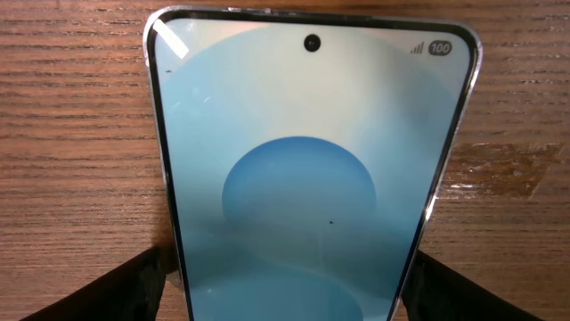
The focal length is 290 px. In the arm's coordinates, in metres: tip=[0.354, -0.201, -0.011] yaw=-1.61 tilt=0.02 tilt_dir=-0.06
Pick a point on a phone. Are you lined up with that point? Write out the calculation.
Phone: pixel (309, 102)
Spot straight below the gripper: (282, 263)
Offset right in the picture ≈ 0.006 m
Offset up in the picture ≈ 0.056 m
Picture right, in the arm's axes = (cos(yaw), sin(yaw)) = (cos(-1.61), sin(-1.61)) = (-0.039, -0.999)
Picture up, in the arm's axes = (-sin(yaw), cos(yaw)) = (0.999, -0.039)
Move = offset right · picture right + offset up · picture up = 0.006 · (-0.039, -0.999) + 0.056 · (0.999, -0.039) = (0.056, -0.008) m
Goal = tip + move = (0.354, -0.201) + (0.056, -0.008) = (0.410, -0.209) m
Length of the move = √(0.056² + (-0.008)²) = 0.057 m
Lined up (within 0.02 m)? 0.057 ≥ 0.02, so no
